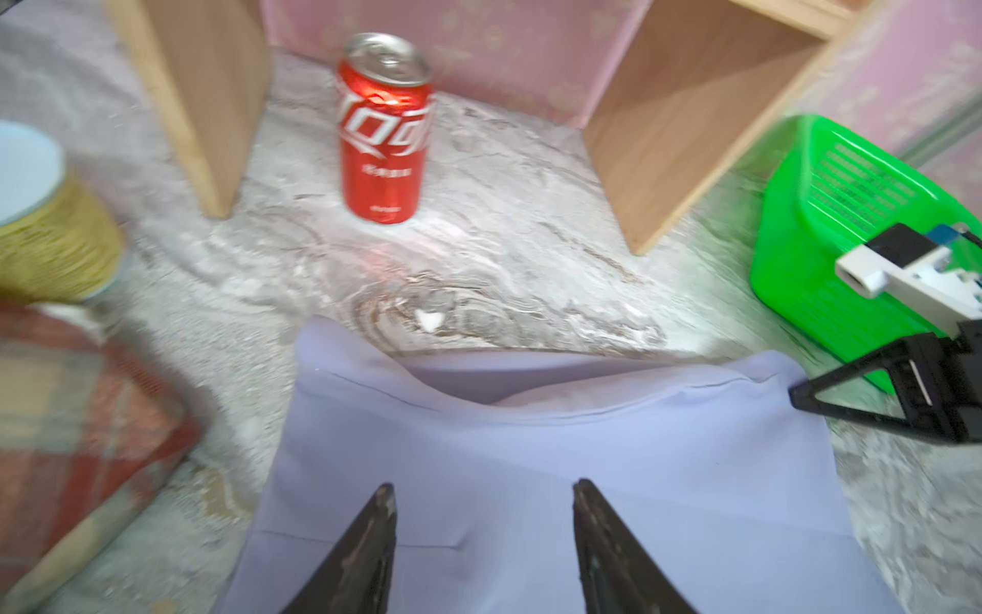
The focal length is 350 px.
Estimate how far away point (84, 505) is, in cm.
14.5
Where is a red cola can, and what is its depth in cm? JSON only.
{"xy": [383, 71], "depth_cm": 21.0}
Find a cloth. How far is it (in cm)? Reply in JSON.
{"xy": [707, 461], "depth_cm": 26.0}
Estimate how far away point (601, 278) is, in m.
0.341
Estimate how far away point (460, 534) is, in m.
0.195
